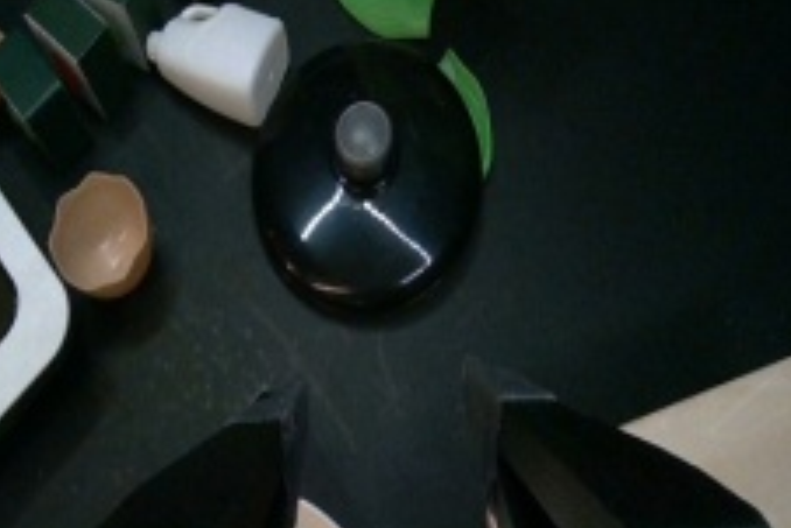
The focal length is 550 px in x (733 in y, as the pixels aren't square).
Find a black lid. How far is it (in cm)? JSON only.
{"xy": [365, 197], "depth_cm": 25.0}
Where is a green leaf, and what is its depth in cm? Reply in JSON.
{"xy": [411, 12], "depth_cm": 29.1}
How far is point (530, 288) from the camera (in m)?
0.261
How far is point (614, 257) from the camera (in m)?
0.266
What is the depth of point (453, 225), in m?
0.254
